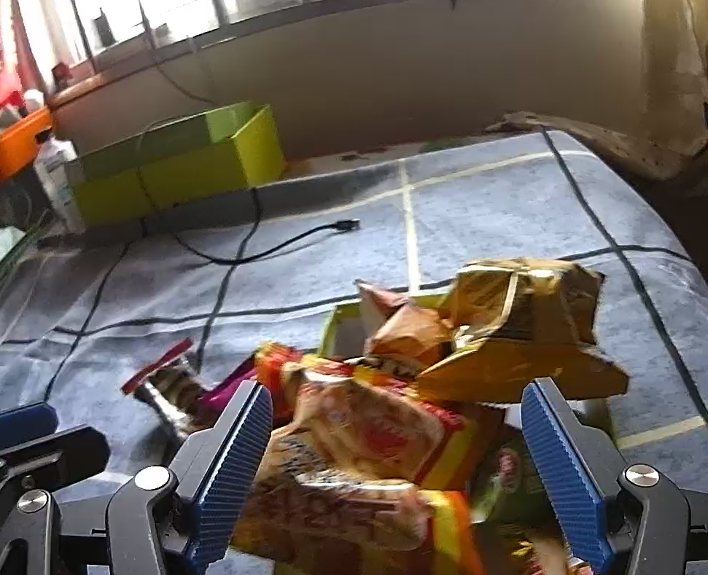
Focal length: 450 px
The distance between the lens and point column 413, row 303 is 23.8 cm.
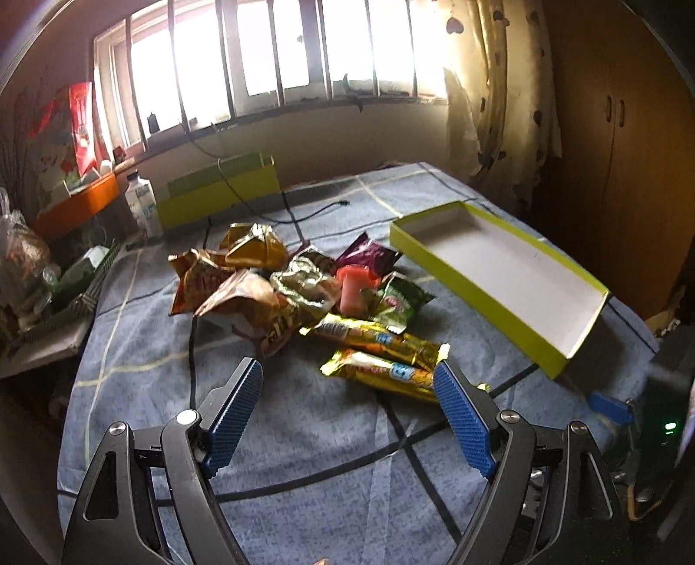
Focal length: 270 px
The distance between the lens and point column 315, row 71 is 61.5 cm.
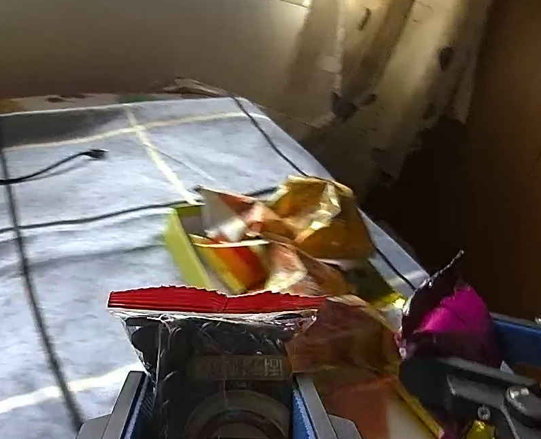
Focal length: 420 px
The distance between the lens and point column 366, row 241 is 34.5 cm.
